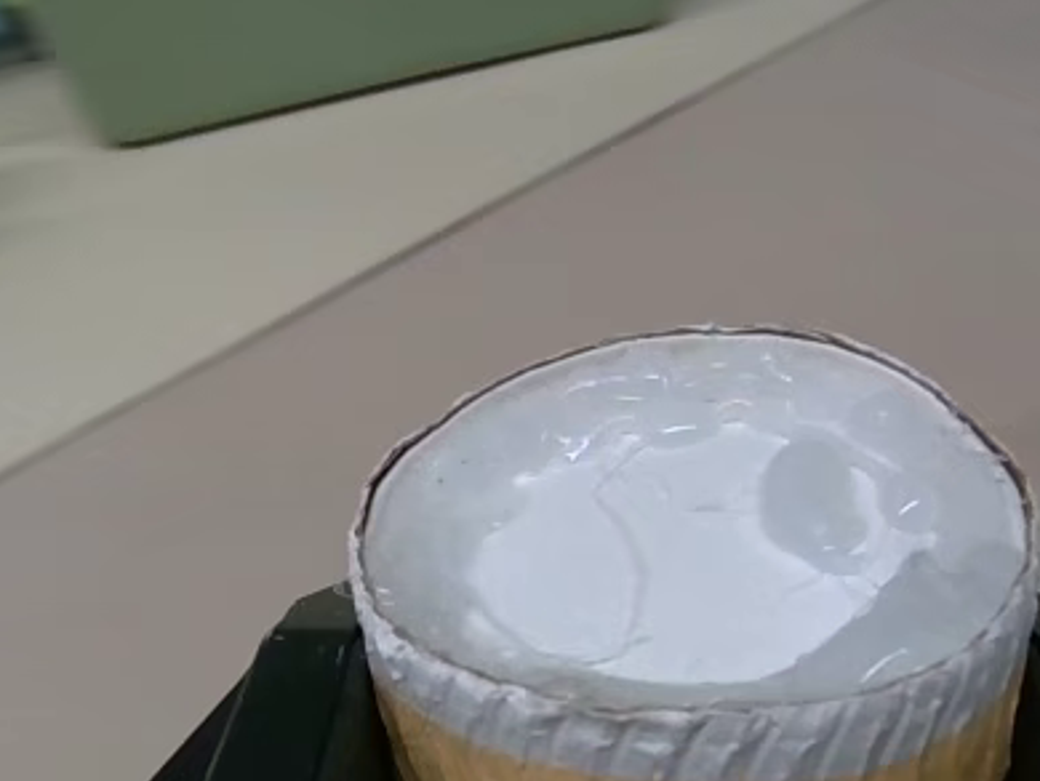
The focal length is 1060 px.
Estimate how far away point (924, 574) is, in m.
0.073
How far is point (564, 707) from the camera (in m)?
0.064
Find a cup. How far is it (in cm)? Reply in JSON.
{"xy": [694, 585], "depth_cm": 7.7}
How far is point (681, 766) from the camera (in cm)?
6.2
